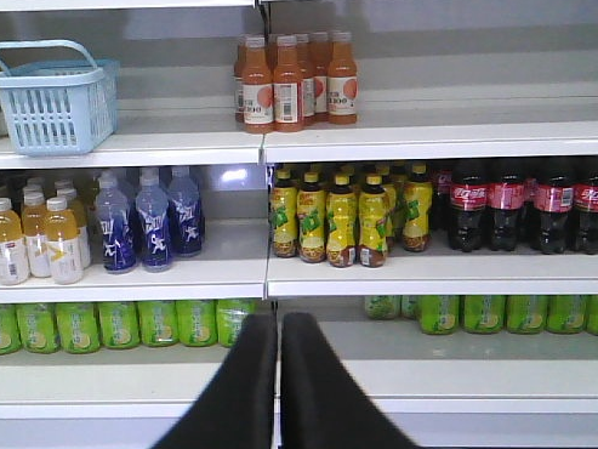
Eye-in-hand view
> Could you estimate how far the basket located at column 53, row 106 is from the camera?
109 centimeters
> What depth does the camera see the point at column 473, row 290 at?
128 centimeters
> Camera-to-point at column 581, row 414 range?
133 centimeters
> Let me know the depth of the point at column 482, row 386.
136 centimeters
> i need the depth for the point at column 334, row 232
131 centimeters
